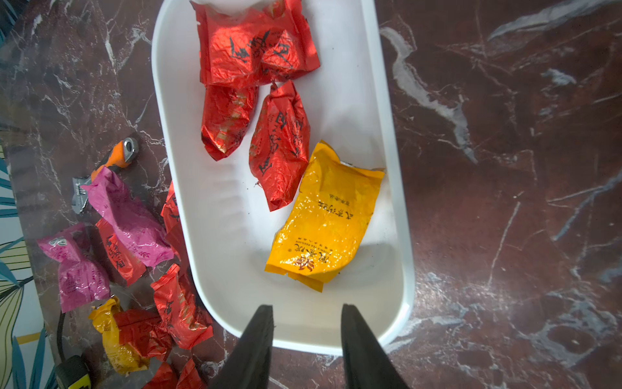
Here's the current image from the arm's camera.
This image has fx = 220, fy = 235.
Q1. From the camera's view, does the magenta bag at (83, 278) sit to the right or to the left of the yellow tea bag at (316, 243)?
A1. left

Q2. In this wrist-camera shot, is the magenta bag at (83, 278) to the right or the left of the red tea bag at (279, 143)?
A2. left

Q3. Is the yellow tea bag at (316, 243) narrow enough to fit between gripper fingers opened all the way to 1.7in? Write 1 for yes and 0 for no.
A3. 0

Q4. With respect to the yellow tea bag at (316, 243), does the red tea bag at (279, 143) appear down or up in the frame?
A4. up

